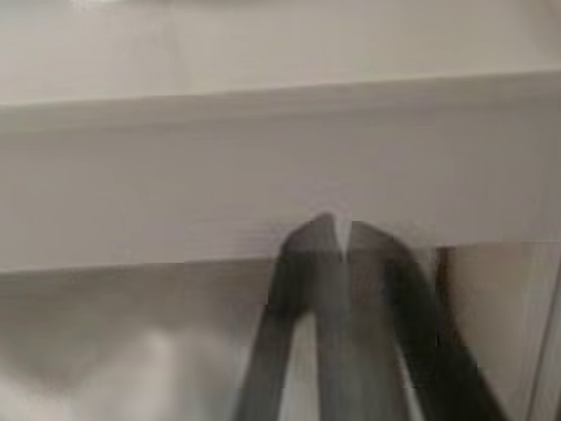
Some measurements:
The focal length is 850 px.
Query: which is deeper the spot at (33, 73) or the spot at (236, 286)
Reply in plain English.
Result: Farther: the spot at (236, 286)
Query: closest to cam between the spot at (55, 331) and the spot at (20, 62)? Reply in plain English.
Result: Pretty sure it's the spot at (20, 62).
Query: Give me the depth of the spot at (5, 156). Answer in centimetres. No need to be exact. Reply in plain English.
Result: I'd say 40 centimetres.
